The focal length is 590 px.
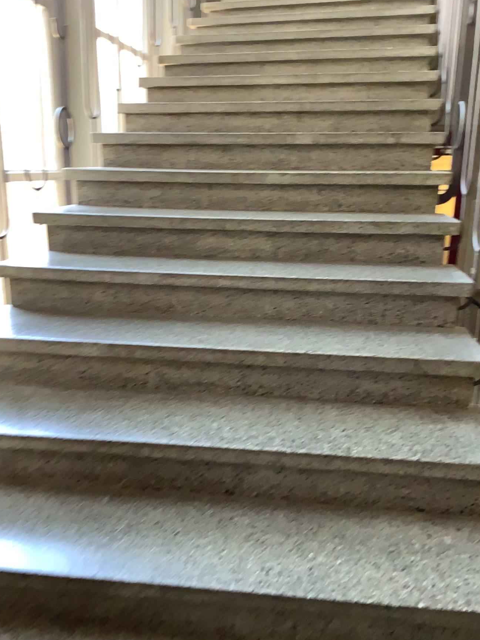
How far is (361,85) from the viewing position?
3028 mm

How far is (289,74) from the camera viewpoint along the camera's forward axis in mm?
3249

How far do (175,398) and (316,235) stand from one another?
86 centimetres

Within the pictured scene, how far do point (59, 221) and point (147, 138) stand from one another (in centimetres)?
80

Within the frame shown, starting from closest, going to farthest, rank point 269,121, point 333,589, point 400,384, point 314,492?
point 333,589
point 314,492
point 400,384
point 269,121

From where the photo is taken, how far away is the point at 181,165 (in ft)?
8.61

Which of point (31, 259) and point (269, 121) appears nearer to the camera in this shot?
point (31, 259)

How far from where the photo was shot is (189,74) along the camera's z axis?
11.1 feet

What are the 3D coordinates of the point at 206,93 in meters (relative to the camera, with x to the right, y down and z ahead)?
(-0.18, -1.22, 3.18)

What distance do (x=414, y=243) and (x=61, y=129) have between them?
1.59 meters

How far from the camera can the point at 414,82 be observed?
296 centimetres

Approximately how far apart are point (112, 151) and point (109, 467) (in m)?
1.75

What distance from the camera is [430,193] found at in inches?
96.0

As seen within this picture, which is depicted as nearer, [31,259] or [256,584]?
[256,584]

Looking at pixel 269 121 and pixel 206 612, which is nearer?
pixel 206 612

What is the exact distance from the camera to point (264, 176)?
8.33 ft

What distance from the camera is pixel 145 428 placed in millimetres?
1550

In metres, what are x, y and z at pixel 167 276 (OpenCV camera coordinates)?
(-0.25, -0.15, 1.99)

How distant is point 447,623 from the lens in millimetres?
1171

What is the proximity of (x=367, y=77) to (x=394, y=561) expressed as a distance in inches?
101

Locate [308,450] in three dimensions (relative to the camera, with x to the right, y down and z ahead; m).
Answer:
(0.17, 0.32, 1.44)

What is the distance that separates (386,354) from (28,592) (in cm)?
108

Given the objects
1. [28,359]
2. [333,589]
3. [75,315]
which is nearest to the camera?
[333,589]
